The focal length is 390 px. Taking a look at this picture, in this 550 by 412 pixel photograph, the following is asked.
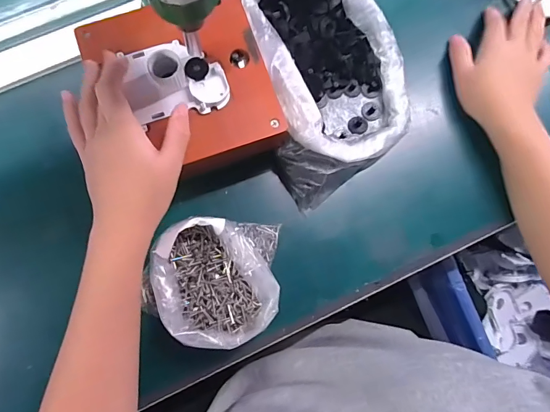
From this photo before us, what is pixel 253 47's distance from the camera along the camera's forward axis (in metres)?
0.347

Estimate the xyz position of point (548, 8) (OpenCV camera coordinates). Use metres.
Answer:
(0.307, -0.222, 0.455)

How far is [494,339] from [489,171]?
0.505 m

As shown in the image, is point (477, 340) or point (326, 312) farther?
point (477, 340)

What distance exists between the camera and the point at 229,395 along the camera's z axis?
16.39 inches

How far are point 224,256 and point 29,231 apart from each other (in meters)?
0.205

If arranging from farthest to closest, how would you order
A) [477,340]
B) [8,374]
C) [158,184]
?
[477,340] > [8,374] > [158,184]

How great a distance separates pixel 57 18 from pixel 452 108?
443mm

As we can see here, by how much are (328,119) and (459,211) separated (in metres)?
0.166

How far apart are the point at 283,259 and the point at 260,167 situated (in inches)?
3.71

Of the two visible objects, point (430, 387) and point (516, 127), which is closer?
point (430, 387)

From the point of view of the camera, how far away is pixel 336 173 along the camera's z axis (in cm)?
38.7

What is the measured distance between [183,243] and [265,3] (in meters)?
0.253

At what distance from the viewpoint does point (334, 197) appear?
402 millimetres

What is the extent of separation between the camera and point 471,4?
0.461 m

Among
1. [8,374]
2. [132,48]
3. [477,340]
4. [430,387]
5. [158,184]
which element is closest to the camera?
[430,387]

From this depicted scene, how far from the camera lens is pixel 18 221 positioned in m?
0.377

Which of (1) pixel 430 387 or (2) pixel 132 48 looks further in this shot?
(2) pixel 132 48

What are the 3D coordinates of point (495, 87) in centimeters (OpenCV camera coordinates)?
(22.1, -11.9, 40.3)

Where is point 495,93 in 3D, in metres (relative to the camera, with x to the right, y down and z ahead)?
(0.221, -0.113, 0.403)

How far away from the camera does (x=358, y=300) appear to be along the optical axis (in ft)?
1.284

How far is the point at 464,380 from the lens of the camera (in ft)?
0.822

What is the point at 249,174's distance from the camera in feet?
1.283
